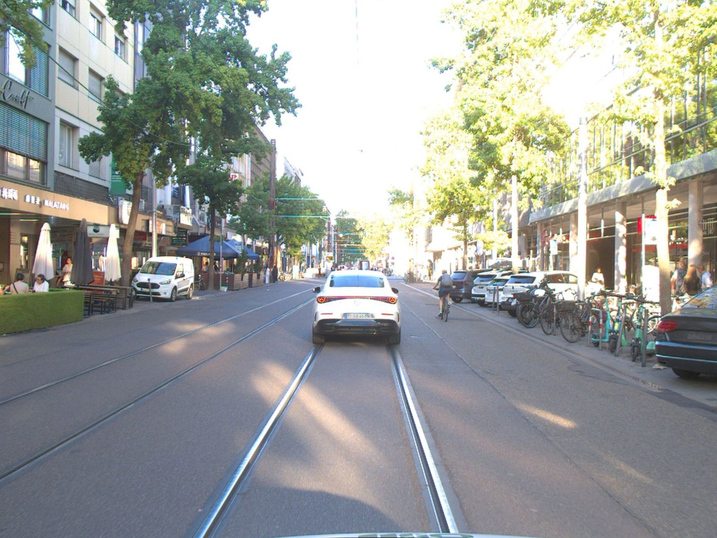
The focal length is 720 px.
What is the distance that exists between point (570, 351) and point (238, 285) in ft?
112

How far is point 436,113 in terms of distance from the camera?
42.9 metres

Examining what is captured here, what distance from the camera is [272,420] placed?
750 cm

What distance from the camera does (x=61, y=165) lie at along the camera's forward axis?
32141mm

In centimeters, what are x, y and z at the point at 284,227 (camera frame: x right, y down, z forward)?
(-751, -395, 7348)

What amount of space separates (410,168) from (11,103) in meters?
24.0

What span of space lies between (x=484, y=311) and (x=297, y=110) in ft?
36.3

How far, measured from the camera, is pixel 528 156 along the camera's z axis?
2769cm

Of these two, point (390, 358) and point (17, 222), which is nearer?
point (390, 358)

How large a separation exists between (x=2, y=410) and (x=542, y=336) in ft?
45.5

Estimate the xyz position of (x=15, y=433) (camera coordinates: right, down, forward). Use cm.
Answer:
(-312, 143, 668)

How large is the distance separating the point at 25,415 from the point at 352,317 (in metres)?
7.20

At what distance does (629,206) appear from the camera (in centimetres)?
2888

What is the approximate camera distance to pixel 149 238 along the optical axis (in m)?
41.4

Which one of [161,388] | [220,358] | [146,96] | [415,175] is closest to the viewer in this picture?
[161,388]

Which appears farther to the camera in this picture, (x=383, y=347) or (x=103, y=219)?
(x=103, y=219)

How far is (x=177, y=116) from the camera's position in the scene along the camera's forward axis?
26.0m

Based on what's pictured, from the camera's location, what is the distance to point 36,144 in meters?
29.4

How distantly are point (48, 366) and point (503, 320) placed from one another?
16011 millimetres

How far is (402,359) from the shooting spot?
12422mm

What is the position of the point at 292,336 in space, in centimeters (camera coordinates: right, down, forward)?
(-148, 143, 1631)

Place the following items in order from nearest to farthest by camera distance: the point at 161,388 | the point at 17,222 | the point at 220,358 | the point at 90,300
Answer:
the point at 161,388
the point at 220,358
the point at 90,300
the point at 17,222

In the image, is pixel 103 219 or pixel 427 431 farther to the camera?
pixel 103 219
